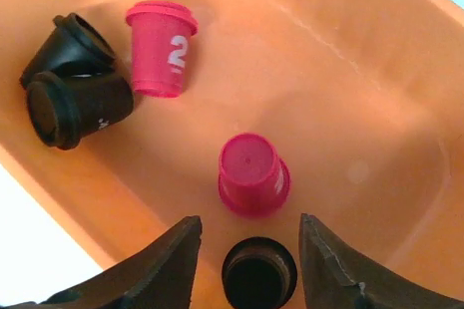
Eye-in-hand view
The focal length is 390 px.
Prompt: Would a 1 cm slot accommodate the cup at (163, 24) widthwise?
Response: no

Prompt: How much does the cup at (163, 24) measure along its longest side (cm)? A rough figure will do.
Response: 5 cm

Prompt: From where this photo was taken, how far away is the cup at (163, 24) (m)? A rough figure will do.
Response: 0.19 m

